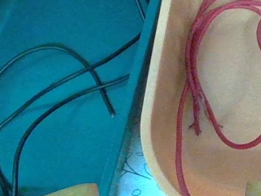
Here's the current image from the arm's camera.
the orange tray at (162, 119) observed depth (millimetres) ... 185
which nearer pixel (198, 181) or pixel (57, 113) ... pixel (198, 181)
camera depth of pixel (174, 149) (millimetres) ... 189
